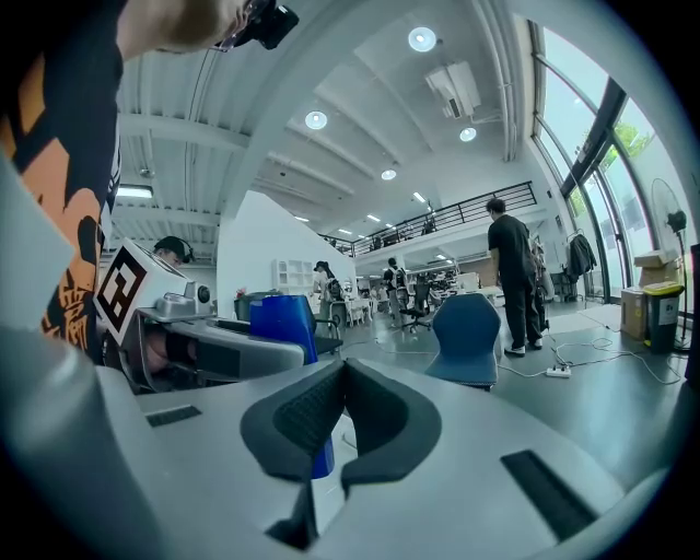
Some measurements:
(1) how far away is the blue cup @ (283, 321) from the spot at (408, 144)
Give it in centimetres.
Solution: Approx. 657.4 centimetres
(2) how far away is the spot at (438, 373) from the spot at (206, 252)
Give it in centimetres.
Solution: Approx. 528.1 centimetres
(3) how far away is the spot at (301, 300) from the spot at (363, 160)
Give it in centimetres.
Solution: Approx. 675.3 centimetres
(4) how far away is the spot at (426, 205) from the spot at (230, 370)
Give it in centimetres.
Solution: Approx. 701.2 centimetres
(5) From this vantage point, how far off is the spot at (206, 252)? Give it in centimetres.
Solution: Approx. 356.8 centimetres
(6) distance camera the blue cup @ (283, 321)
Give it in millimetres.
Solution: Approx. 122 millimetres
